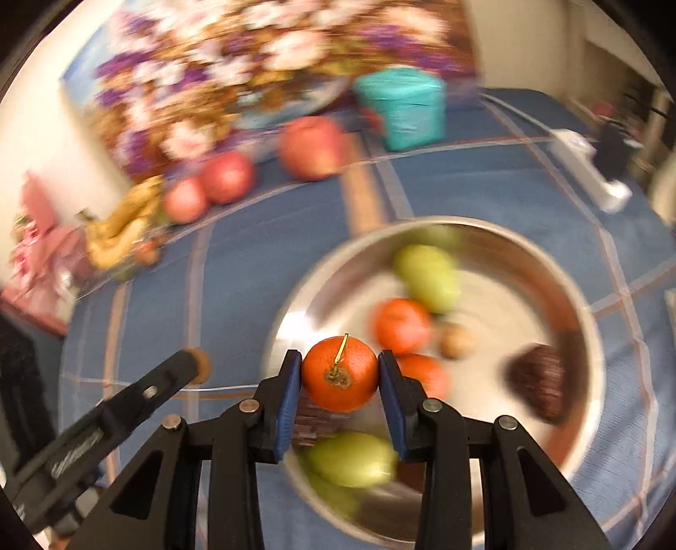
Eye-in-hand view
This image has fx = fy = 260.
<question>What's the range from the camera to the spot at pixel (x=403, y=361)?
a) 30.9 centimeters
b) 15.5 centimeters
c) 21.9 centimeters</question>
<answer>b</answer>
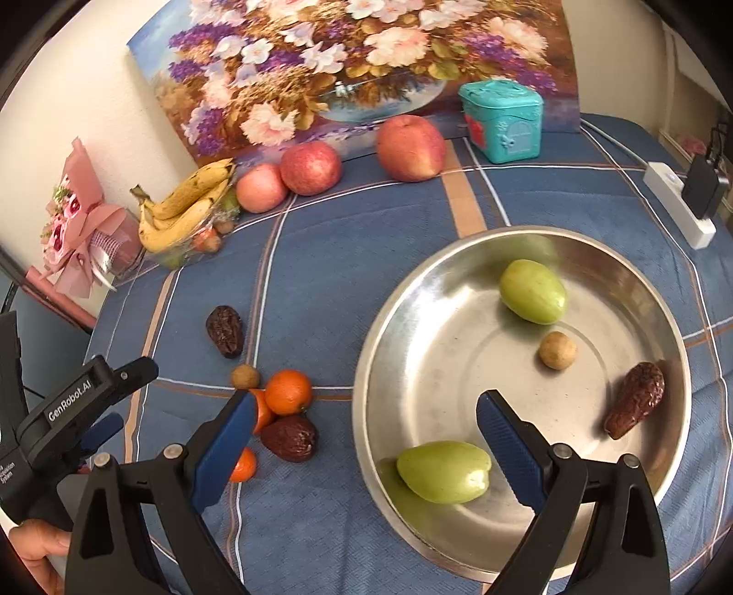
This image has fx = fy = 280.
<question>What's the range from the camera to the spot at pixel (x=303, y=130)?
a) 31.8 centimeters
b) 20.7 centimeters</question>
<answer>a</answer>
